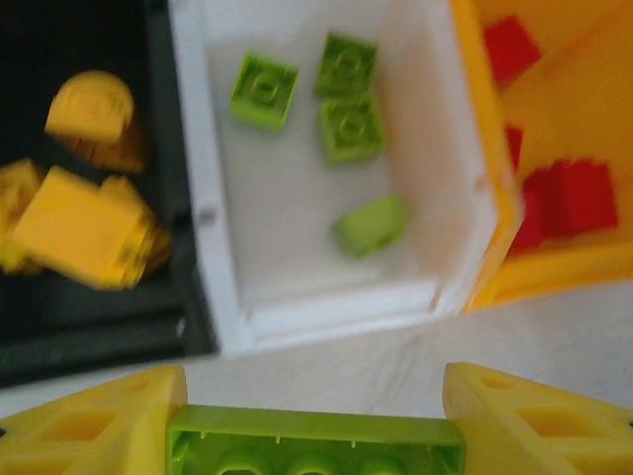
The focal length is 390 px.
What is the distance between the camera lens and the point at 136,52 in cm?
21.4

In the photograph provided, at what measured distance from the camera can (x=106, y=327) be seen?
0.548ft

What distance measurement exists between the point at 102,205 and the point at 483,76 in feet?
0.55

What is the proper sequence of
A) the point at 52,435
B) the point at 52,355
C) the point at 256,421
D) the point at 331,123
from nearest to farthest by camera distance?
the point at 52,435, the point at 256,421, the point at 52,355, the point at 331,123

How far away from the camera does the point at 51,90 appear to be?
217mm

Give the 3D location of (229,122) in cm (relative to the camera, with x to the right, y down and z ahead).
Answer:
(-4.8, -6.9, 22.8)

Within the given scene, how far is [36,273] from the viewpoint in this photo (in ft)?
0.66

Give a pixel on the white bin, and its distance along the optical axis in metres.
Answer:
[325, 312], 0.181 metres

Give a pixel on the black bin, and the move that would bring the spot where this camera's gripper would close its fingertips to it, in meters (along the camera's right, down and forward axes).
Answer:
[100, 341], offset (-0.091, 0.009, 0.073)

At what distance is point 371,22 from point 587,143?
152 mm

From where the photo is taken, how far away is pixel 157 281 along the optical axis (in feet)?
0.69

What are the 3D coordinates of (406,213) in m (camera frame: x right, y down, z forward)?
(0.049, -0.013, 0.202)

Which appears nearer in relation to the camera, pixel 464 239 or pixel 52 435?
pixel 52 435

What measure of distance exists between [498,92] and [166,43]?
21.2 centimetres

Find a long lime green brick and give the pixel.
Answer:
[315, 445]

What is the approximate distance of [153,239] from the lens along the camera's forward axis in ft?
0.56

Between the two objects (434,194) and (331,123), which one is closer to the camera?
(434,194)

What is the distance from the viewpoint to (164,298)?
8.26 inches

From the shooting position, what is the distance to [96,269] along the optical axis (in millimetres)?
148

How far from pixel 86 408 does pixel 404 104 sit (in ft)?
0.64
